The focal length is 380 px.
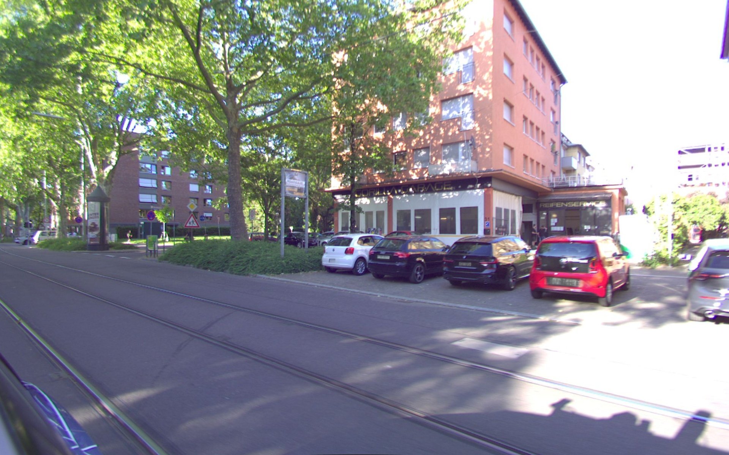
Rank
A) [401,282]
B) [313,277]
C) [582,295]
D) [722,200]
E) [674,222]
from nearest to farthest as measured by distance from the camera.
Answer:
[582,295] → [401,282] → [313,277] → [674,222] → [722,200]

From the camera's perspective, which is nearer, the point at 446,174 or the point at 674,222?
the point at 674,222

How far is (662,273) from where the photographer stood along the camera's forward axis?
12.7 m

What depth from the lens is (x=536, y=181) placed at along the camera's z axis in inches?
1179

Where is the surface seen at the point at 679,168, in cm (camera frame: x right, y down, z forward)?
(3642, -637, 4306)

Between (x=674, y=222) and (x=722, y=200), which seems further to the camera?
(x=722, y=200)

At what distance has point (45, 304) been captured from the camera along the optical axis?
7.64 meters

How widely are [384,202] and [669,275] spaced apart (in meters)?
17.8

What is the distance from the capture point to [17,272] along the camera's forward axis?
13890 mm

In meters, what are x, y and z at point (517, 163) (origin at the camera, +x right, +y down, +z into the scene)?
(10.84, -4.16, 25.93)

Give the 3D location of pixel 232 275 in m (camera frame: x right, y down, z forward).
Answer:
(-4.63, 1.76, 13.91)

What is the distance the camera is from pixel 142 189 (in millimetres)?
75352

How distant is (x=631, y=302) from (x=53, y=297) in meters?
12.8

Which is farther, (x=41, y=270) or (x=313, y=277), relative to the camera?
(x=41, y=270)

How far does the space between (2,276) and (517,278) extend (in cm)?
1623

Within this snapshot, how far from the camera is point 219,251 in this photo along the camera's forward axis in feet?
52.5

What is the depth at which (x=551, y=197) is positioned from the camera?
2961cm

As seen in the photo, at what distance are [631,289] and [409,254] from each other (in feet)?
19.0

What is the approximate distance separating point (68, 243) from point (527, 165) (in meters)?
40.1

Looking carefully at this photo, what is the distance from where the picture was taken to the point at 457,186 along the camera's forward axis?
23.7 meters

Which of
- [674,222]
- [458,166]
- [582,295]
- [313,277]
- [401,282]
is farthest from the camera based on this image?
[458,166]

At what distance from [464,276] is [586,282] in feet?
9.49

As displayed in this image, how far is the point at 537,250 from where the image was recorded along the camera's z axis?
350 inches
